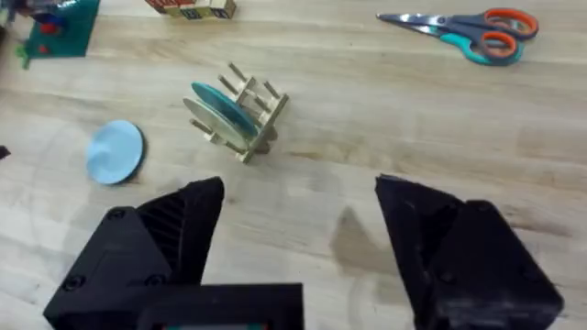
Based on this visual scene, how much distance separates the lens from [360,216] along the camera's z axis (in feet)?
1.507

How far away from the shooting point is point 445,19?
1.573 ft

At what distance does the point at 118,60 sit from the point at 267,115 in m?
0.344

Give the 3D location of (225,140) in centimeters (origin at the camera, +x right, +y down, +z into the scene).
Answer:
(-11.6, -3.1, 54.0)

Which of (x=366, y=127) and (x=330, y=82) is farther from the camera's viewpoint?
(x=330, y=82)

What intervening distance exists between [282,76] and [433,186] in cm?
28.5

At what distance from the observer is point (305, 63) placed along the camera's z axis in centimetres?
53.9

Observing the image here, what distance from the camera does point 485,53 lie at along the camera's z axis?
0.453 m

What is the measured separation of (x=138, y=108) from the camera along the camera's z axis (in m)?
0.602

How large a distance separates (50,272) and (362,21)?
0.663 metres

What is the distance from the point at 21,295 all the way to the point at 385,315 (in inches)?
23.59

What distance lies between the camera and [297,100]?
526 mm

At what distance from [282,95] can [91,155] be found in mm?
366

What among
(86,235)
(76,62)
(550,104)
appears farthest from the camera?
(76,62)

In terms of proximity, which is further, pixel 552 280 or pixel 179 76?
pixel 179 76

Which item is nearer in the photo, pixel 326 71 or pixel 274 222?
pixel 274 222

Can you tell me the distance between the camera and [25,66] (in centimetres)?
70.3

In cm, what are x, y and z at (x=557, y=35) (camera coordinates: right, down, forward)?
(35.1, -16.9, 45.3)

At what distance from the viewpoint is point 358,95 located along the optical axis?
0.503 m

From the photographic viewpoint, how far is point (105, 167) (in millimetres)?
584

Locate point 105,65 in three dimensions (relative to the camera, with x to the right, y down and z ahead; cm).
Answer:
(-37.1, -18.3, 64.8)

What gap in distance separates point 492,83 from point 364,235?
27.1 cm

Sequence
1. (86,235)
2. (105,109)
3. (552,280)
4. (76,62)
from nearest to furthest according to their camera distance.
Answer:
1. (552,280)
2. (86,235)
3. (105,109)
4. (76,62)
